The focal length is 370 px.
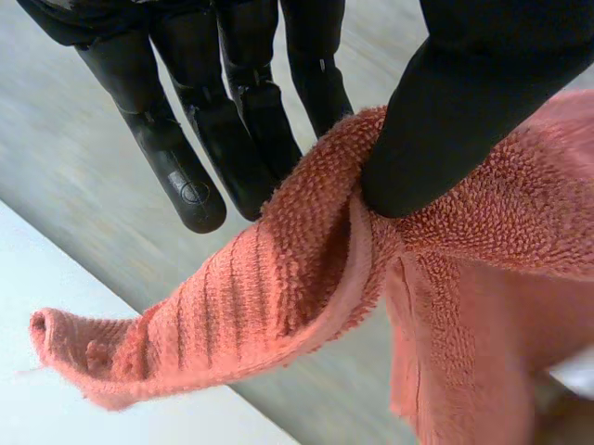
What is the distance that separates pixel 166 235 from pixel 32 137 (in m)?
0.303

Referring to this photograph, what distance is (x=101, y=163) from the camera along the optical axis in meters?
0.625

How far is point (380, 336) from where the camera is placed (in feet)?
1.910

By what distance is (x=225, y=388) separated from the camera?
1.915 feet

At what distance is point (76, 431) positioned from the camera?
521 millimetres

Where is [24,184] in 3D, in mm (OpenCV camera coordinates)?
(-486, -74, 642)

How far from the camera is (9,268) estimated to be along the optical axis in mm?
570

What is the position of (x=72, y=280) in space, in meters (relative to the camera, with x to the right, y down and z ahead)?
(-0.377, 0.092, 0.606)

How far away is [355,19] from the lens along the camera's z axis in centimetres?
57.2

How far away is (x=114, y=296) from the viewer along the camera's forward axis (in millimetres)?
622

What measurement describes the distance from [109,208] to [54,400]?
0.305 meters

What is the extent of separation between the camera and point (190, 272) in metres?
0.614

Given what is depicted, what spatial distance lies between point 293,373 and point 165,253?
29.4 cm

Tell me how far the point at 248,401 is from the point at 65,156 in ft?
1.726

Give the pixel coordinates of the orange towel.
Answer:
[306, 269]
